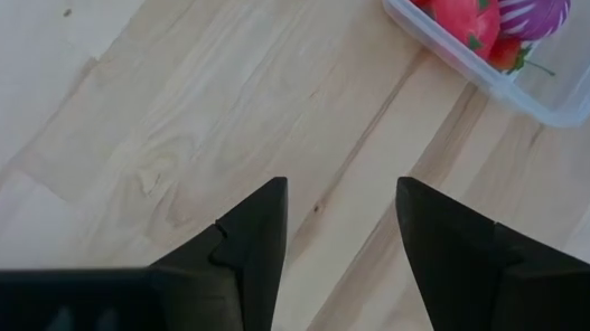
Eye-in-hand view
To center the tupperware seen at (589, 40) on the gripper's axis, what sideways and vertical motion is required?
It's 0.215 meters right and 0.027 meters up.
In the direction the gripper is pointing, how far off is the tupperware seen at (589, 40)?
Close to 0.205 meters.
